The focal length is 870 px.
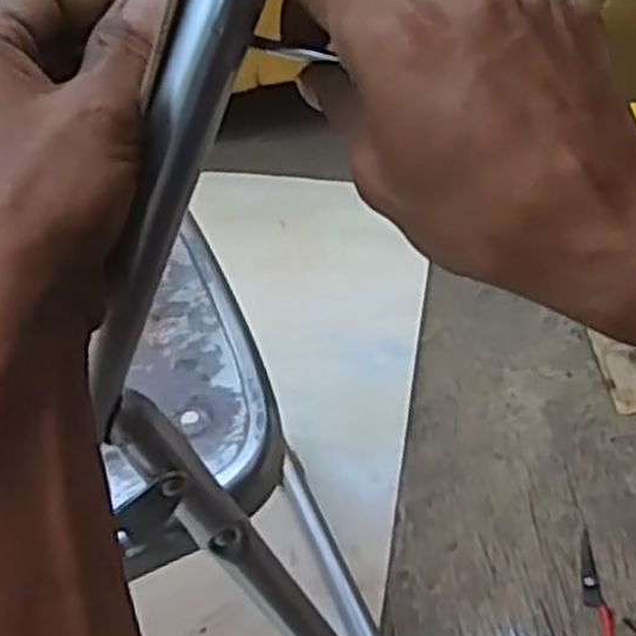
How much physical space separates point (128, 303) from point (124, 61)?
86 mm

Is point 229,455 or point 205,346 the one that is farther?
point 205,346

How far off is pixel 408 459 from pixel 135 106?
739mm

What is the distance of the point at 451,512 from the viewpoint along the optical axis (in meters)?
0.913

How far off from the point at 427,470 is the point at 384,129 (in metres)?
0.747

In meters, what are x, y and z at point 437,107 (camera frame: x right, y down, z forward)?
(0.032, -0.057, 0.229)

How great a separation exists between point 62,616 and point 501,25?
20.8 centimetres

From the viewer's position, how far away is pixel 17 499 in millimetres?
259

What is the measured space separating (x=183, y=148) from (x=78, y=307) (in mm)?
60

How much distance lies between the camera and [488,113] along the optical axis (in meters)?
0.227

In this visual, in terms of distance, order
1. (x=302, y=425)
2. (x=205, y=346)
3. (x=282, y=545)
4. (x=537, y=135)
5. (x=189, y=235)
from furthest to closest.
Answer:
(x=302, y=425)
(x=282, y=545)
(x=189, y=235)
(x=205, y=346)
(x=537, y=135)

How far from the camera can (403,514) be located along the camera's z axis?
0.916m

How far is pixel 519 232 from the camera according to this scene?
0.760ft

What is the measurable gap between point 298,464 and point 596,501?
311mm

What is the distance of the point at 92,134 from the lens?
256mm

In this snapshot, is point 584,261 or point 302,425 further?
point 302,425

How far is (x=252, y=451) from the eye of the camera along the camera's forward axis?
1.524 ft

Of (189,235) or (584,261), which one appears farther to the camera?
(189,235)

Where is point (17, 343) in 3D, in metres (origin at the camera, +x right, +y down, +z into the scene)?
(-0.082, 0.006, 0.253)

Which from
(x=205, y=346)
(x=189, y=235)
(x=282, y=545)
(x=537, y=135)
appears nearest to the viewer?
(x=537, y=135)

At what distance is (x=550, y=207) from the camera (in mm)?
228

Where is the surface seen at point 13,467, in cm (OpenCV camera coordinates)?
(-8.3, 4.0, 25.8)

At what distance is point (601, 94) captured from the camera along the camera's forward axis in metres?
0.242
